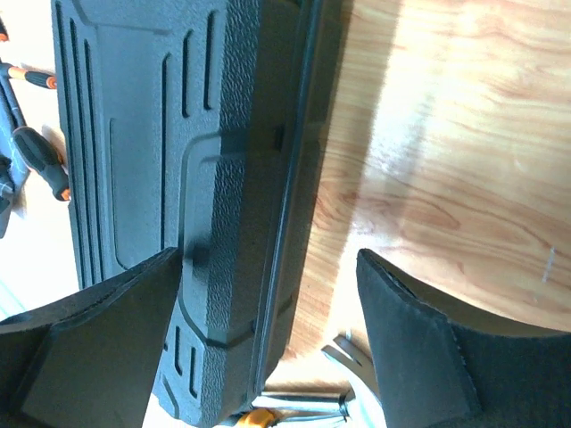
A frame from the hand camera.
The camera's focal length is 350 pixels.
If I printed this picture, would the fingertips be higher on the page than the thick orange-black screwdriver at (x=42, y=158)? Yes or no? No.
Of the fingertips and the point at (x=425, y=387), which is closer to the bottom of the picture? The point at (x=425, y=387).
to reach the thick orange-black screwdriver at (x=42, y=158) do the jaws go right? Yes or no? No.
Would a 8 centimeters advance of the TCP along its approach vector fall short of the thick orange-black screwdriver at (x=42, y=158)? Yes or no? Yes.
